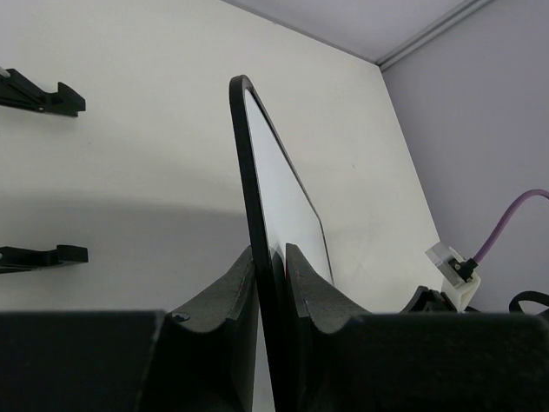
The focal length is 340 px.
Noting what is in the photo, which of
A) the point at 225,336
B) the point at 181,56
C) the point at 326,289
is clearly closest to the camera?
the point at 225,336

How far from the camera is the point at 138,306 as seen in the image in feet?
1.057

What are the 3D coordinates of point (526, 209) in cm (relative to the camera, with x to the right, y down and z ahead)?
(57.9, 0.9, 76.9)

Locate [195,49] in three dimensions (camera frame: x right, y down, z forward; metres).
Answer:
(-0.112, -0.221, 0.482)

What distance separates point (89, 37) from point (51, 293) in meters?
0.278

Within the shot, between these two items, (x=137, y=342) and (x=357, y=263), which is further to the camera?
(x=357, y=263)

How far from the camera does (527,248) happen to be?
2.531 feet

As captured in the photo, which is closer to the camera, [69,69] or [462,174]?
[69,69]

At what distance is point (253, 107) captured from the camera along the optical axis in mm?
153

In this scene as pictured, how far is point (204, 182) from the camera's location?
0.419 metres

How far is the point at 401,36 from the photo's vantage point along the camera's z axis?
868 millimetres

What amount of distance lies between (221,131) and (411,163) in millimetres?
592

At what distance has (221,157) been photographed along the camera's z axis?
1.481 ft

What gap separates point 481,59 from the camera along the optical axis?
0.817 meters

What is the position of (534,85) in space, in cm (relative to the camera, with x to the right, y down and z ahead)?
(57.7, -26.7, 74.9)

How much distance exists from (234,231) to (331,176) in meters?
0.254

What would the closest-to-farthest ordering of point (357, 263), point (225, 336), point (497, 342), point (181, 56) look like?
point (497, 342) → point (225, 336) → point (181, 56) → point (357, 263)

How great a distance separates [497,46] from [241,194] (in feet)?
2.472

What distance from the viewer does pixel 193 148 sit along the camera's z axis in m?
0.425

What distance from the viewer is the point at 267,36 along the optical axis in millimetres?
618

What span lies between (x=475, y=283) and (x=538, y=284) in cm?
57.5

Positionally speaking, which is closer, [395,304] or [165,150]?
[165,150]

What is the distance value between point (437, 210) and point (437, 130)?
8.29 inches
